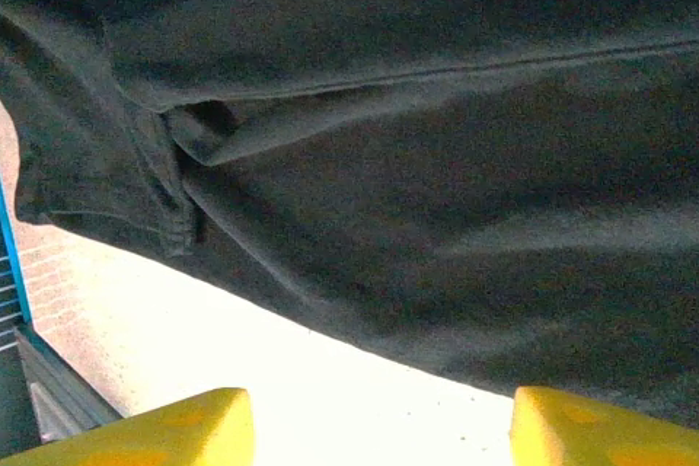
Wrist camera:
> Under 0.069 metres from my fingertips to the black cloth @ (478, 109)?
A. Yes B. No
B.
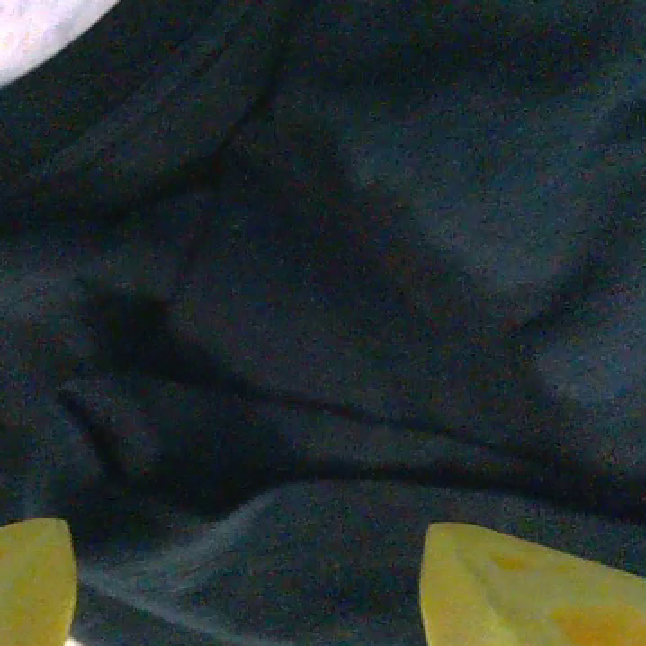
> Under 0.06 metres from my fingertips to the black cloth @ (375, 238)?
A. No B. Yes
A.
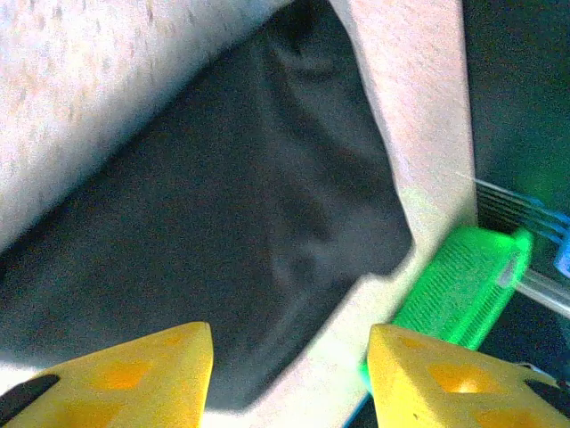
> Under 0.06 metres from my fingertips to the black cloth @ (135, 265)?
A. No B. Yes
A.
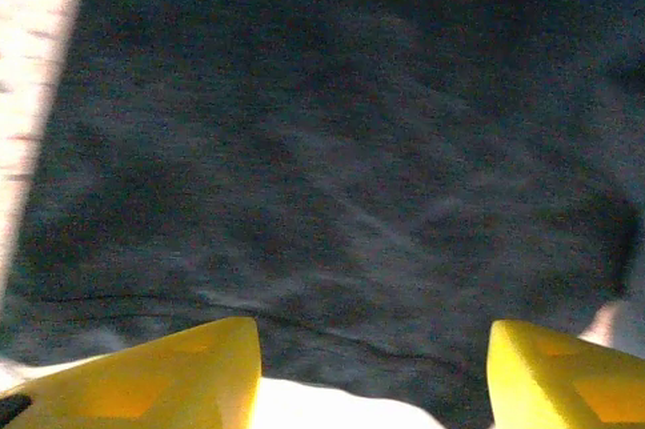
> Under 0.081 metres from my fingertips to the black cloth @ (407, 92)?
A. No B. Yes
B.
